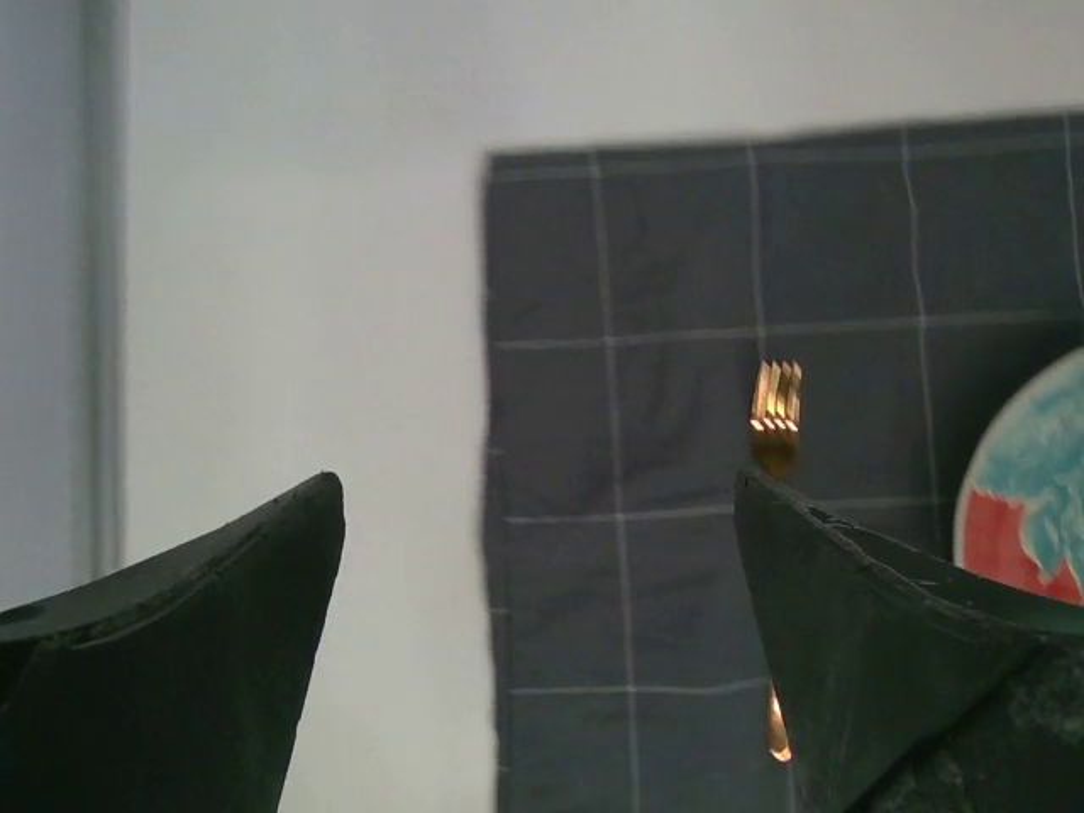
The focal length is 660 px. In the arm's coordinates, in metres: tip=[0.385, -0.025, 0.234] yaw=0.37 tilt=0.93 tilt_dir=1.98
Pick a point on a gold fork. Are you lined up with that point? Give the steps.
Gold fork: at (776, 397)
Going straight down, the gripper lands at: (566, 461)
Gap right in the picture ≈ 0.117 m
Gap up in the picture ≈ 0.035 m
Picture right, in the arm's axes = (cos(yaw), sin(yaw)) = (cos(0.37), sin(0.37)) = (0.932, 0.362)
Picture up, in the arm's axes = (-sin(yaw), cos(yaw)) = (-0.362, 0.932)
Move = gap right * picture right + gap up * picture up = 0.117 * (0.932, 0.362) + 0.035 * (-0.362, 0.932) = (0.096, 0.075) m
Goal = tip + move = (0.385, -0.025) + (0.096, 0.075) = (0.481, 0.050) m
Length of the move = sqrt(0.096^2 + 0.075^2) = 0.122 m
Lined up (within 0.02 m)? 0.122 >= 0.02, so no
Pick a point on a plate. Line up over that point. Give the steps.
Plate: at (1018, 534)
Going straight down, the gripper lands at: (566, 461)
Gap right in the picture ≈ 0.239 m
Gap up in the picture ≈ -0.040 m
Picture right, in the arm's axes = (cos(yaw), sin(yaw)) = (cos(0.37), sin(0.37)) = (0.932, 0.362)
Picture up, in the arm's axes = (-sin(yaw), cos(yaw)) = (-0.362, 0.932)
Move = gap right * picture right + gap up * picture up = 0.239 * (0.932, 0.362) + (-0.040) * (-0.362, 0.932) = (0.237, 0.049) m
Goal = tip + move = (0.385, -0.025) + (0.237, 0.049) = (0.622, 0.024) m
Length of the move = sqrt(0.237^2 + 0.049^2) = 0.242 m
Lined up to begin with (within 0.02 m)? 0.242 >= 0.02, so no
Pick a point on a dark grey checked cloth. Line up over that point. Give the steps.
Dark grey checked cloth: at (901, 261)
Going straight down, the gripper lands at: (566, 461)
Gap right in the picture ≈ 0.187 m
Gap up in the picture ≈ 0.110 m
Picture right, in the arm's axes = (cos(yaw), sin(yaw)) = (cos(0.37), sin(0.37)) = (0.932, 0.362)
Picture up, in the arm's axes = (-sin(yaw), cos(yaw)) = (-0.362, 0.932)
Move = gap right * picture right + gap up * picture up = 0.187 * (0.932, 0.362) + 0.110 * (-0.362, 0.932) = (0.134, 0.170) m
Goal = tip + move = (0.385, -0.025) + (0.134, 0.170) = (0.519, 0.145) m
Length of the move = sqrt(0.134^2 + 0.170^2) = 0.216 m
Lined up to begin with (within 0.02 m)? 0.216 >= 0.02, so no
